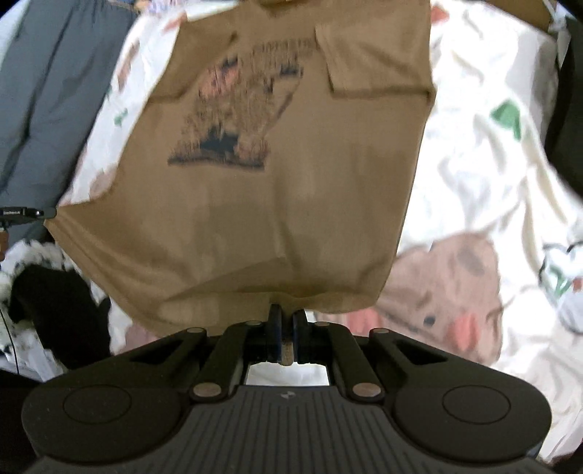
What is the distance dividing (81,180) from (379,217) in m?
0.70

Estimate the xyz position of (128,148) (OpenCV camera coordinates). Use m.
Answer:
(-0.302, -0.181, 0.414)

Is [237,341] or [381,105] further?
[381,105]

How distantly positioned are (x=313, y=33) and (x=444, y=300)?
37.5 centimetres

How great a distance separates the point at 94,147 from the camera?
53.1 cm

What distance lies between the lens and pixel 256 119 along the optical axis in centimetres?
30.7

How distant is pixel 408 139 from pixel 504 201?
4.52 inches

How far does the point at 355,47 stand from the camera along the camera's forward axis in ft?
0.88

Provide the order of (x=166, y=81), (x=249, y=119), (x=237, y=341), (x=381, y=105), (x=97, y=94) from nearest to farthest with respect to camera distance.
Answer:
(x=237, y=341) < (x=381, y=105) < (x=249, y=119) < (x=166, y=81) < (x=97, y=94)

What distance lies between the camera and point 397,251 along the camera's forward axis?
234 mm

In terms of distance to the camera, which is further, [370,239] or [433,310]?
[370,239]

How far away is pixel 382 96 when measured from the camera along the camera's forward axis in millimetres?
253

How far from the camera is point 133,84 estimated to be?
50.8cm

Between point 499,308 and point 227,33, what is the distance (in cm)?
56.6

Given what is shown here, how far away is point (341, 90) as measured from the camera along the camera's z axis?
0.890 feet

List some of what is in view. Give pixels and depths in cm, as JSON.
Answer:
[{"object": "white printed sheet", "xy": [474, 175], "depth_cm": 21.2}, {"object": "bedsheet", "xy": [474, 153], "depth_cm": 21.4}]

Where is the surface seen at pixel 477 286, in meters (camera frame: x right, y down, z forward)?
(0.168, 0.037, 0.200)

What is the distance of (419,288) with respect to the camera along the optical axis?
0.22 m
